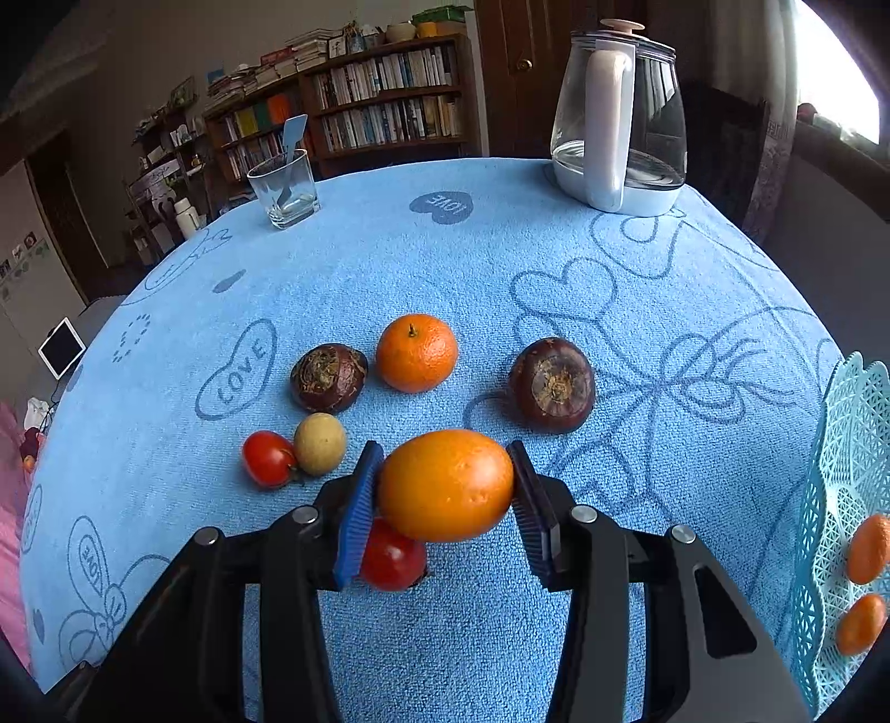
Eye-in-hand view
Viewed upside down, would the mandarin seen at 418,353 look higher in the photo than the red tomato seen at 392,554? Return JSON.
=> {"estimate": "no"}
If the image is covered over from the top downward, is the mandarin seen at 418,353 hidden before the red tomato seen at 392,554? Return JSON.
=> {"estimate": "yes"}
